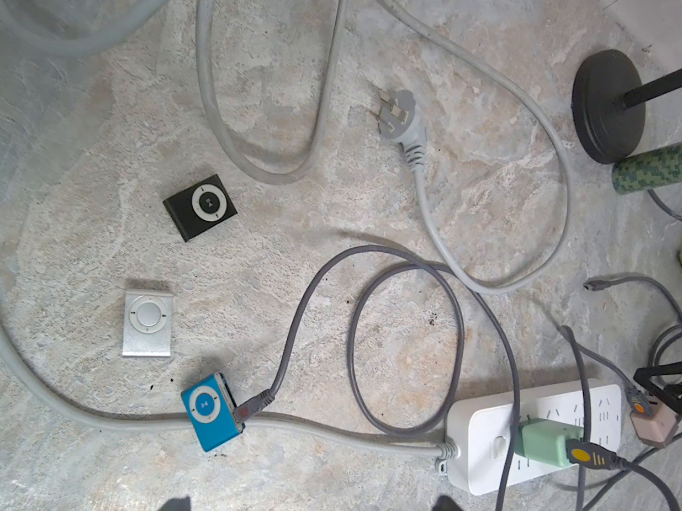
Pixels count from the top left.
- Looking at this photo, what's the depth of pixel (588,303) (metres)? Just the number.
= 0.442
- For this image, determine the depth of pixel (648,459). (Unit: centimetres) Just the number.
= 48.4
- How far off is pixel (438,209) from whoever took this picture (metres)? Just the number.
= 0.346
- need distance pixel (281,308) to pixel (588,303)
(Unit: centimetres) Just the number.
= 36.8
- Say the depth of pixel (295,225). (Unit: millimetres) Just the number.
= 279
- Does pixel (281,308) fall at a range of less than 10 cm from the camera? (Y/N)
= N
